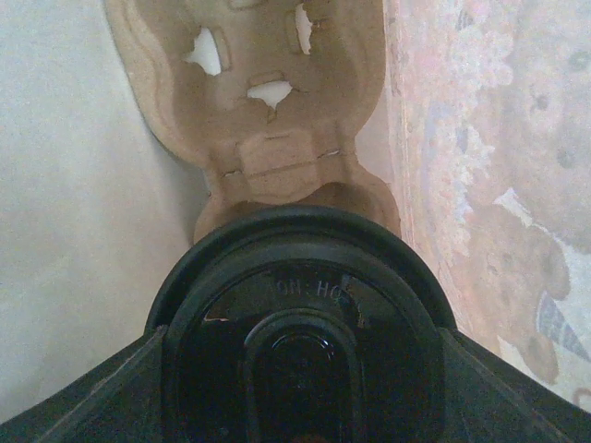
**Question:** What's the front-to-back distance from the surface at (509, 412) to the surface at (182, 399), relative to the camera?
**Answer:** Approx. 23 mm

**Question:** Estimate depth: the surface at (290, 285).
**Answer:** Approx. 88 mm

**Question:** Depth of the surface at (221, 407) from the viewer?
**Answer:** Approx. 88 mm

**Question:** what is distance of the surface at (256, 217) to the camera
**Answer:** Approx. 100 mm

